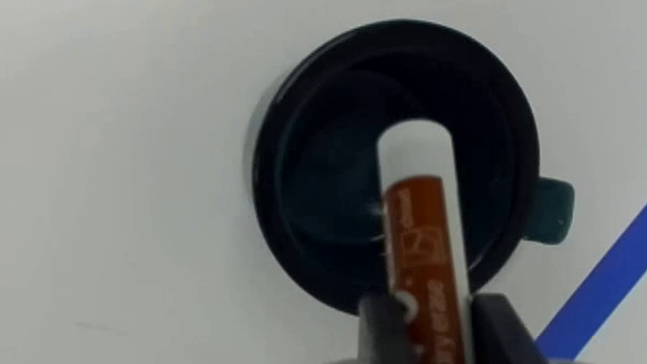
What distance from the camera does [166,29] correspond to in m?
0.348

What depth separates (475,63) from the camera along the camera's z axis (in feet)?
0.900

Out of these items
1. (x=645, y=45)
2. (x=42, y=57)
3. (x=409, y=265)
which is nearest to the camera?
(x=409, y=265)

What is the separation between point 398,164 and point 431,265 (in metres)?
0.029

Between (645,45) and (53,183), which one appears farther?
(645,45)

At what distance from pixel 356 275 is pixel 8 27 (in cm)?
18.2

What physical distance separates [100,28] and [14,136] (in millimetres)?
60

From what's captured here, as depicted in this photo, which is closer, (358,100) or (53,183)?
(358,100)

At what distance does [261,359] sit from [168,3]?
168 mm

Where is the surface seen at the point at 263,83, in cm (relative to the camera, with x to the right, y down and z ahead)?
(-2.7, -4.4, 35.9)

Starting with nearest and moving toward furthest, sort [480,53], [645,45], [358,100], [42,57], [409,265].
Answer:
[409,265] < [480,53] < [358,100] < [42,57] < [645,45]

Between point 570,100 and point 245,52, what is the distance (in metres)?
0.158

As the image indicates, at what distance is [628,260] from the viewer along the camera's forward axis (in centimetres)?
40.8

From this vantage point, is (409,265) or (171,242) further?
(171,242)

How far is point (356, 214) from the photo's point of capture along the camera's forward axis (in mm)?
326

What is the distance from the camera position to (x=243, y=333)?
1.216ft

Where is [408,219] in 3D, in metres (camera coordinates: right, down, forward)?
(0.019, 0.008, 0.175)

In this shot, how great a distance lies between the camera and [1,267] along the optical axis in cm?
34.5

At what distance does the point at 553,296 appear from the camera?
0.402 metres

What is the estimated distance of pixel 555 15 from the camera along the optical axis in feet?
1.258

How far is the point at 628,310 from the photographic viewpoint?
16.22 inches

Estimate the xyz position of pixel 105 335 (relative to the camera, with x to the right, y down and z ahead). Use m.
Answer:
(-0.102, 0.071, 0.357)
